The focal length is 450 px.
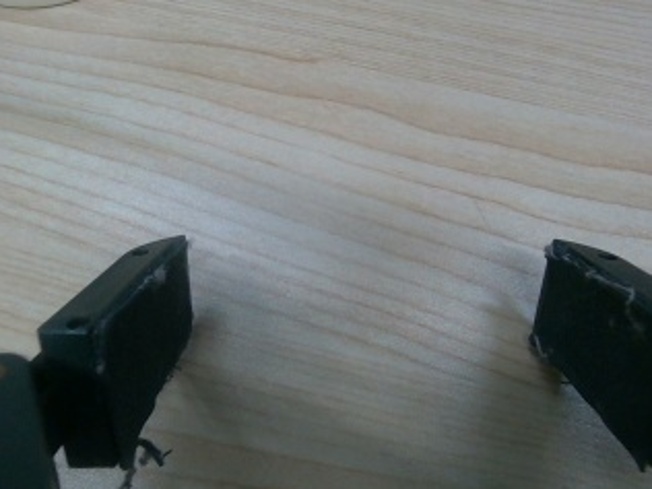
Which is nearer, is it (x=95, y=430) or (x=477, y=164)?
(x=95, y=430)

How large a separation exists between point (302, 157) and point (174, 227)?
0.039 m

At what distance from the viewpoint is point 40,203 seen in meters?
0.117

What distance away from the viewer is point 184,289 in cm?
8.7

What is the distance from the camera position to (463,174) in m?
0.123

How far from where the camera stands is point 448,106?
0.134 m

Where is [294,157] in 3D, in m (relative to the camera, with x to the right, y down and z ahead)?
(-0.009, -0.024, 0.125)

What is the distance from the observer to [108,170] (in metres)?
0.122

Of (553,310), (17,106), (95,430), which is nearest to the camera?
(95,430)

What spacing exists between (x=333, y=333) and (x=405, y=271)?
0.023 metres

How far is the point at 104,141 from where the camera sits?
12.7cm

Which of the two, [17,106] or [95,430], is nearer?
[95,430]

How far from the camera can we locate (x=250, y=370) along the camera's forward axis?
0.321 feet

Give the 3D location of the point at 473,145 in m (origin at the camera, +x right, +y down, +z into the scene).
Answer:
(0.042, -0.028, 0.128)

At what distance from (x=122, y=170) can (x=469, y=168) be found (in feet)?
0.312

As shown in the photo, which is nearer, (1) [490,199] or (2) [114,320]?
(2) [114,320]

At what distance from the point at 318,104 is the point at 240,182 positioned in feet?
0.116

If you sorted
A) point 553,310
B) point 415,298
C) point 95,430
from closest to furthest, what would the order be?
point 95,430 < point 553,310 < point 415,298

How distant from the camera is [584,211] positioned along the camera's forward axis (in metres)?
0.118

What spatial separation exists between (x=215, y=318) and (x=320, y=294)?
0.025 meters

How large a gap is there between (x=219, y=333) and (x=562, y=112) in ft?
0.381

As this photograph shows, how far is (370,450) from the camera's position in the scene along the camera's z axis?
9.1 centimetres

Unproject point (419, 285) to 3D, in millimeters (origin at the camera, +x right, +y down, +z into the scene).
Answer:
(22, 10, 108)
